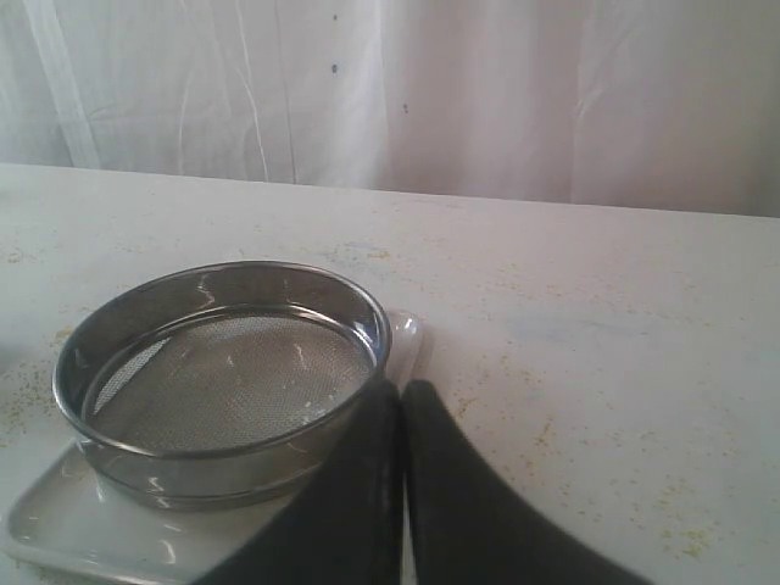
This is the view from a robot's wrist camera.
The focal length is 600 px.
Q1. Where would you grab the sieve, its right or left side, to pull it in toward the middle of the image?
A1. right

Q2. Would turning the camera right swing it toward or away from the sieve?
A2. away from

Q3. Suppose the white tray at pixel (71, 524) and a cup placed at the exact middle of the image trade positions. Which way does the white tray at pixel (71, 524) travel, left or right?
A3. right

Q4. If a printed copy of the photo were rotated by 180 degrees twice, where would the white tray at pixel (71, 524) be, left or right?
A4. left

